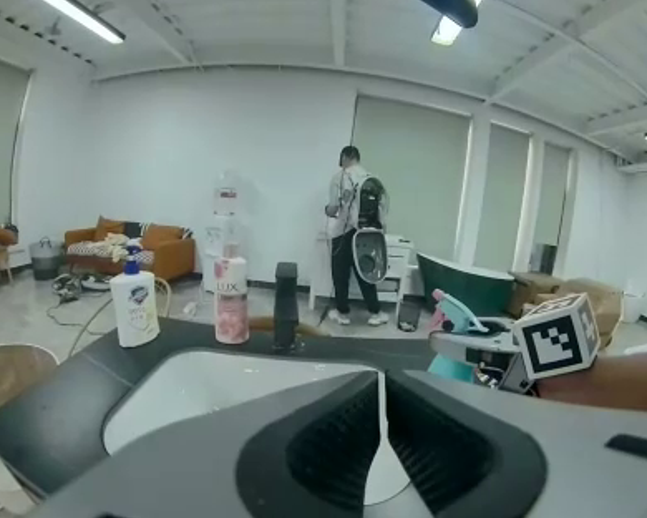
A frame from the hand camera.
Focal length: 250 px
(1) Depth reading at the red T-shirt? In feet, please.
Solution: Not in view
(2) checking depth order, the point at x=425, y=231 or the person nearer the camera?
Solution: person
